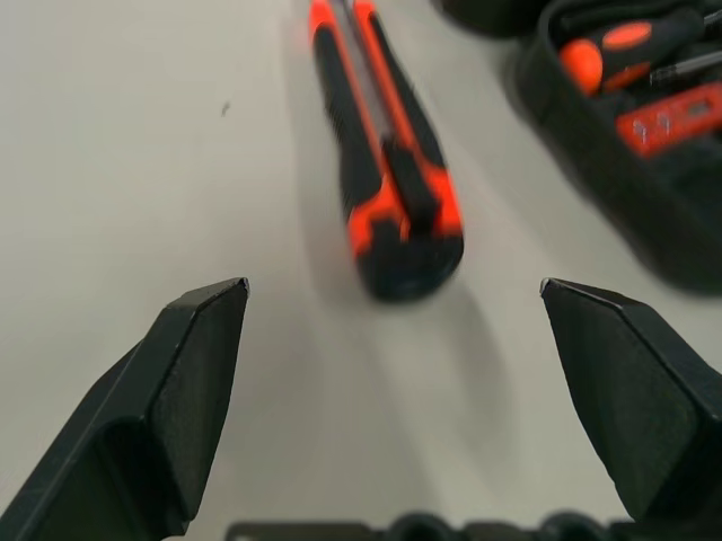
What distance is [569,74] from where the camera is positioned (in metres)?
0.159

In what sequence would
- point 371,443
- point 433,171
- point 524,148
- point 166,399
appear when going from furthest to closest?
point 524,148 > point 433,171 > point 371,443 > point 166,399

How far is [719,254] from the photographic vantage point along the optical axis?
13.6 cm

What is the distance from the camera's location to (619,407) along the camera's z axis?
73mm

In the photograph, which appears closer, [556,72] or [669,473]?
[669,473]

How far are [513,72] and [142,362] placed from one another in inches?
7.43

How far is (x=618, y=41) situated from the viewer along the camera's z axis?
18.1 centimetres

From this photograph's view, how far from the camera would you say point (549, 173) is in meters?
0.171

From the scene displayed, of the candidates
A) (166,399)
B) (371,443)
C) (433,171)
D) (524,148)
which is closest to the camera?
(166,399)

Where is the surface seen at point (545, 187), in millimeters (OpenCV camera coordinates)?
(70, -32, 168)

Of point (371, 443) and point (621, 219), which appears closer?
point (371, 443)

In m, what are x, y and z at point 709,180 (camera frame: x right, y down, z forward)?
(0.129, -0.034, 0.163)

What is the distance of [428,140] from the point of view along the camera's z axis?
0.508 ft

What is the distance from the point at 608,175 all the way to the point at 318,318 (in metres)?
0.112

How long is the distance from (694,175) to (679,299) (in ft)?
0.153

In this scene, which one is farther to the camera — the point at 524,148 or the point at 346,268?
the point at 524,148

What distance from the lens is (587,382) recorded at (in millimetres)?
83

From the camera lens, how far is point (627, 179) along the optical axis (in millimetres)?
149

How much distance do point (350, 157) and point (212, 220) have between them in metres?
0.050

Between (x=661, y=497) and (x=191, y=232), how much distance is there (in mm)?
131

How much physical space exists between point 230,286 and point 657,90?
19.6cm

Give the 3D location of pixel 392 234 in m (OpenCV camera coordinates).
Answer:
(0.010, -0.012, 0.137)

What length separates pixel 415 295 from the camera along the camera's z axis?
136 mm
